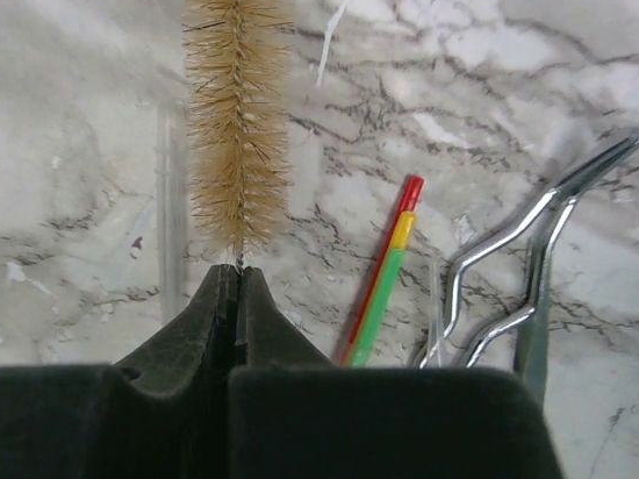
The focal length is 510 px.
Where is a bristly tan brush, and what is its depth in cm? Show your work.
Location: (237, 106)
Edge pixels: (192, 97), (282, 97)
Size in the image = 282 - 192 = 90 px
True size ~ 3.0 cm
Depth = focal length * true size / size in the image = 510 * 3.0 / 90 = 17.0 cm
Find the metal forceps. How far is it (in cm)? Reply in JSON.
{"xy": [583, 178], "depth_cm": 17.0}
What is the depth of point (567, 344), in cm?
18.5
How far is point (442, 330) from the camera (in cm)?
18.2
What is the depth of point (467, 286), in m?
0.180
